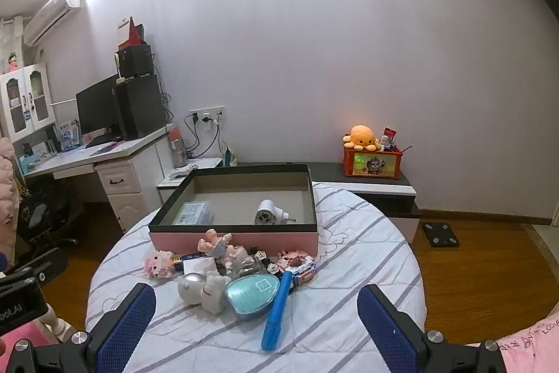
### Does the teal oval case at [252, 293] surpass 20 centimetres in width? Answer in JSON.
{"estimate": false}

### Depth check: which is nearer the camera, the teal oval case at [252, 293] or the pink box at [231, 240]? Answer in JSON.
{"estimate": "teal oval case"}

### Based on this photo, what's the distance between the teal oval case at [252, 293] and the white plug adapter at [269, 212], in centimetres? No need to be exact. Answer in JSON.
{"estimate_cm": 15}

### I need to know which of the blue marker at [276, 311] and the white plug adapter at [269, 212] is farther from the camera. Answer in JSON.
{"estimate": "white plug adapter"}

